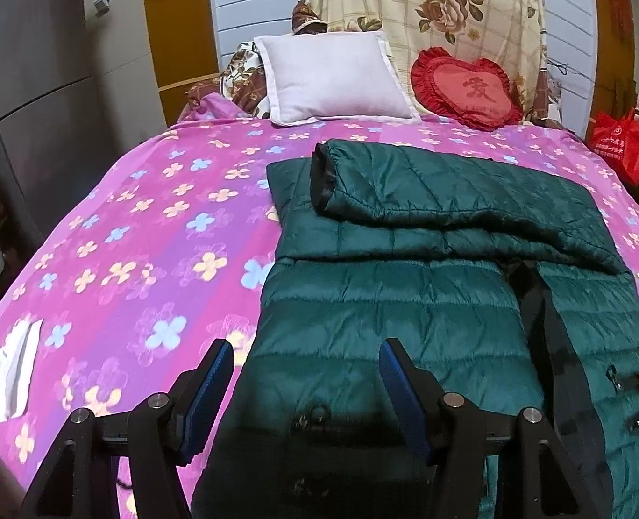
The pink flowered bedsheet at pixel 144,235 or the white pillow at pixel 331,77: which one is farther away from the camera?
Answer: white pillow
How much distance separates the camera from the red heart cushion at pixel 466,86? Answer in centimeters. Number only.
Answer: 77.3
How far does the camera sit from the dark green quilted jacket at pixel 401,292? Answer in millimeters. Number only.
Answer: 208
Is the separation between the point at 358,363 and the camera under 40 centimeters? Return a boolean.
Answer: True
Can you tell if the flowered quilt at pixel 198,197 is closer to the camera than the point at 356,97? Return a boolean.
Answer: True
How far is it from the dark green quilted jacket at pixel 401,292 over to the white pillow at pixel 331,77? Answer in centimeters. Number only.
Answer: 66.7
